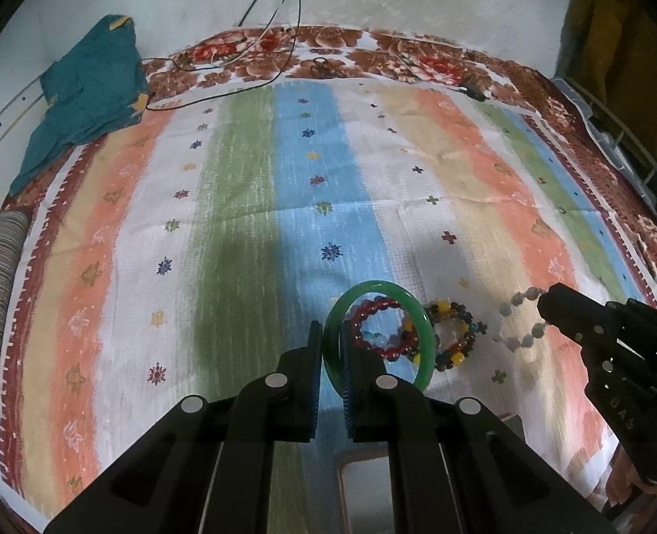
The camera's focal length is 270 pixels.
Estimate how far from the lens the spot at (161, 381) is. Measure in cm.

That's 19.9 centimeters.

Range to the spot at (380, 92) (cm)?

That's 50.4 centimeters.

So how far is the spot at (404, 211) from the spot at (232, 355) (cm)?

Roughly 25.2 centimeters in a straight line.

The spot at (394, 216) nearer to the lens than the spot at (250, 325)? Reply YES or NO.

NO

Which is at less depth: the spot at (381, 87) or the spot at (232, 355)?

The spot at (232, 355) sits closer.

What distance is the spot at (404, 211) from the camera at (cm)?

31.9 centimeters from the camera.

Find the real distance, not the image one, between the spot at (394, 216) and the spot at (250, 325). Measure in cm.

About 20.3 centimeters apart.

